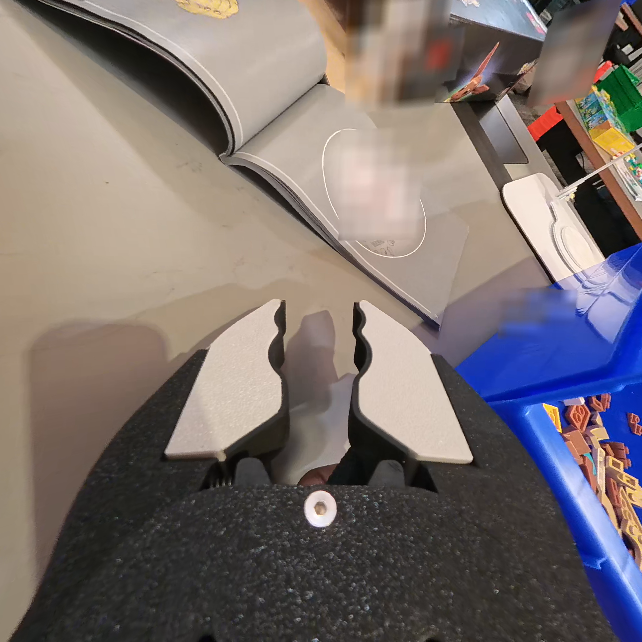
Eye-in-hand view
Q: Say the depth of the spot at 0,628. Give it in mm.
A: 84
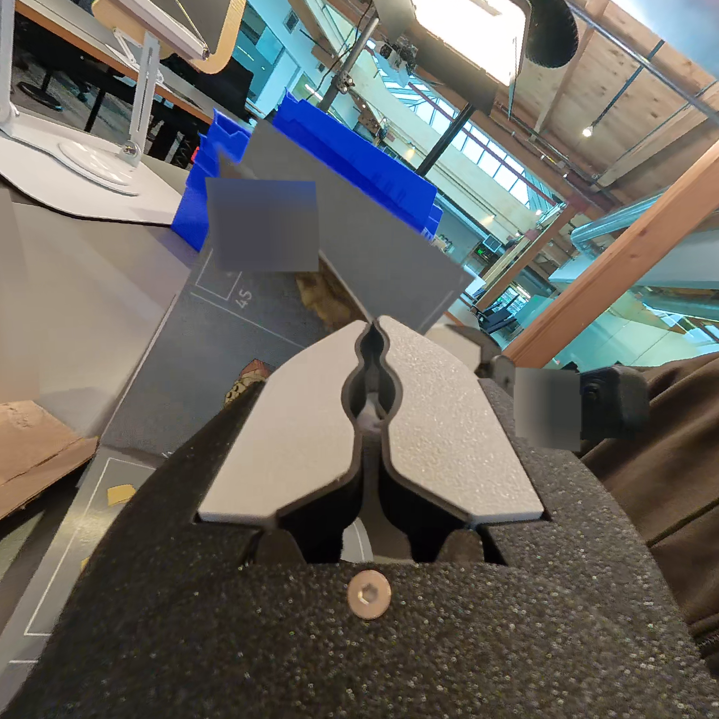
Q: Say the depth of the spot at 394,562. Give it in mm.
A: 241
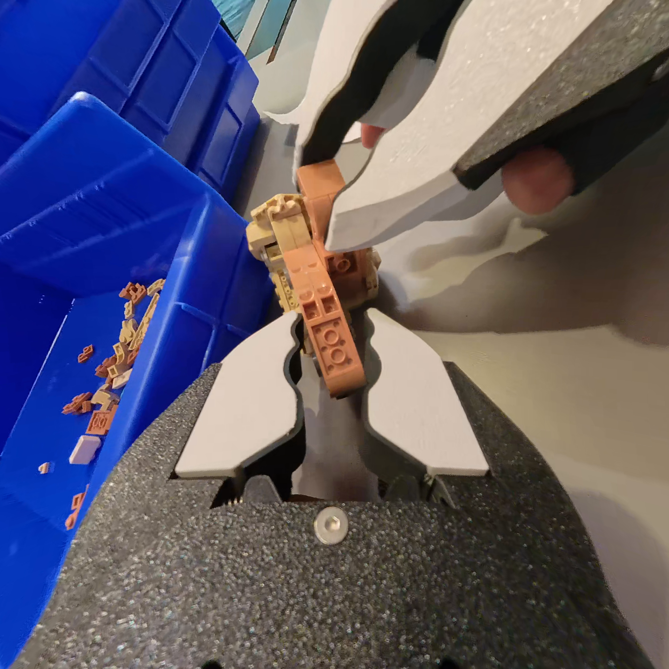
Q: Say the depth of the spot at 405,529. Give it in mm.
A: 49
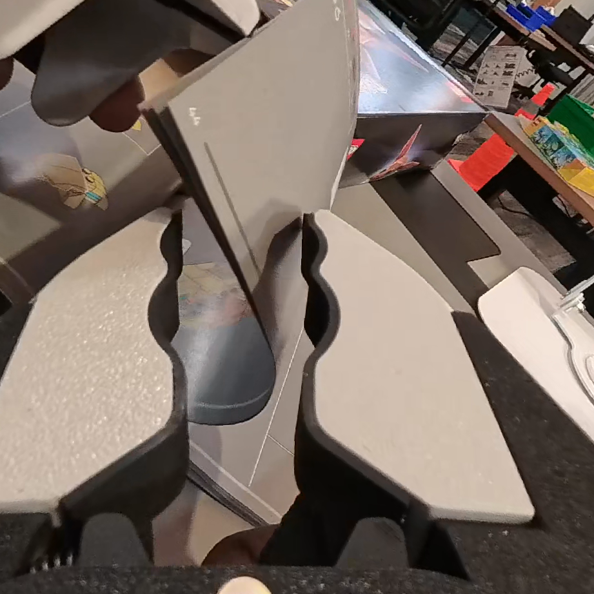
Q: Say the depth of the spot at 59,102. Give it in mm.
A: 143
